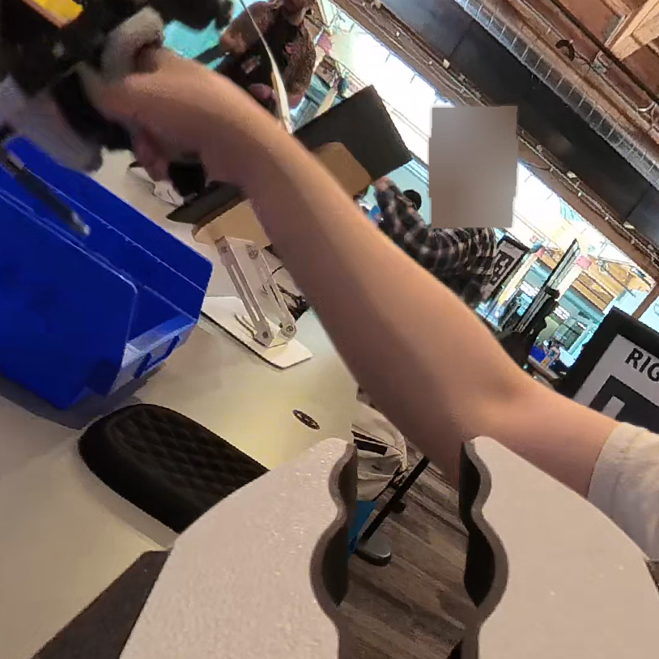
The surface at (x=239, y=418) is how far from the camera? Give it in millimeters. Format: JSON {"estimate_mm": 630}
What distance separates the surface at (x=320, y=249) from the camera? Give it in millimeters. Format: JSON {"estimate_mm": 448}
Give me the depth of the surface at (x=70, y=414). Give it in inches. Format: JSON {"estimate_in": 18.0}
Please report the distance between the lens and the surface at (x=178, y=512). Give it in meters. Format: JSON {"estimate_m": 0.398}
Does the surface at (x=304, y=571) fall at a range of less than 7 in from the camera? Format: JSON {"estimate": true}
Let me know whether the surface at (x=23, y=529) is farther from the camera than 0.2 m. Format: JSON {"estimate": true}
